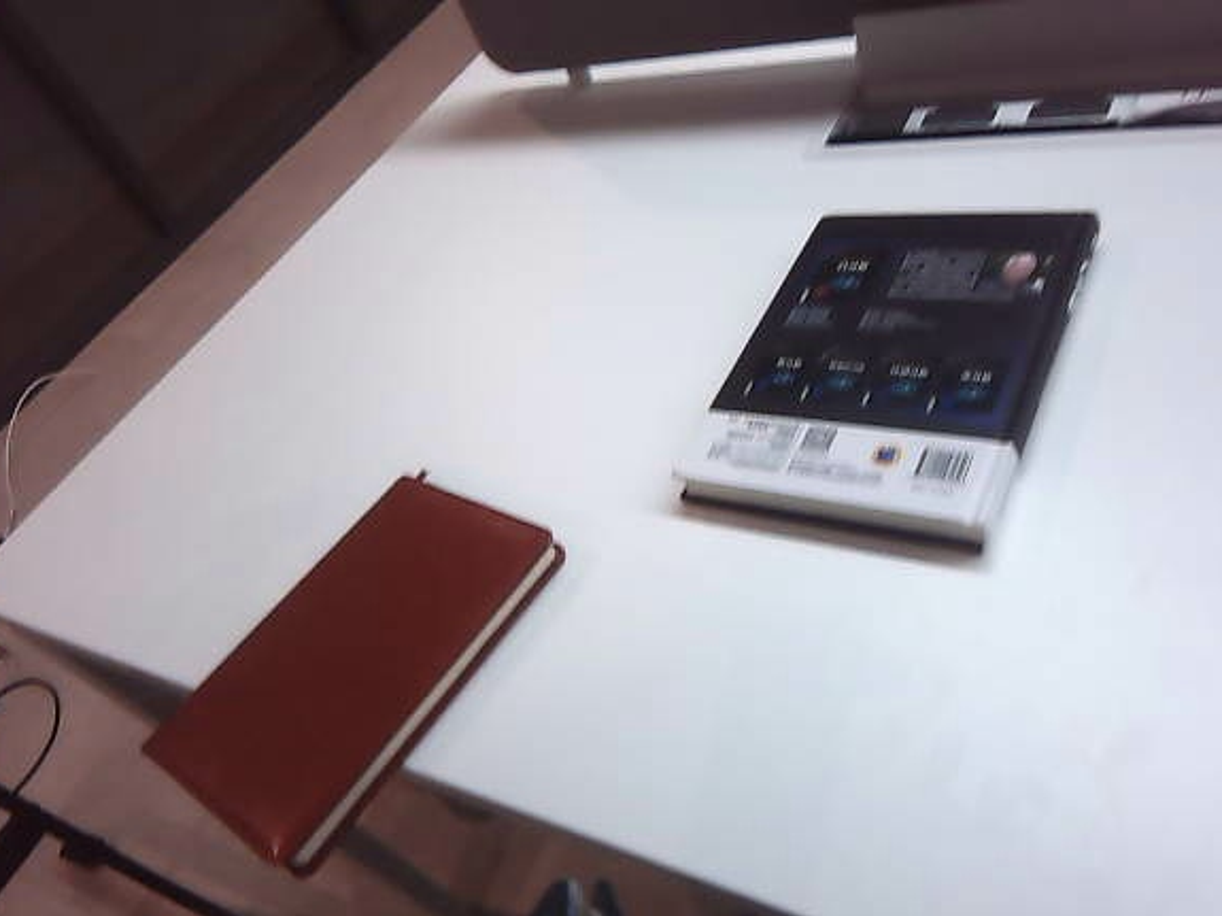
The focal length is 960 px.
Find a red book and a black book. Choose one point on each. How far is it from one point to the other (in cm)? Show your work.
Red book: pixel (355, 662), depth ≈ 53.2 cm
Black book: pixel (897, 362), depth ≈ 54.7 cm
Gap in the image plane ≈ 34.5 cm
Depth gap = 54.7 − 53.2 = 1.5 cm
Total distance = √(gap in the image plane² + depth gap²) = √(34.5² + 1.5²) = 34.5 cm
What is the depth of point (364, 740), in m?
0.49
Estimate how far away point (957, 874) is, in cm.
38.2
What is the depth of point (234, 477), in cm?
73.3
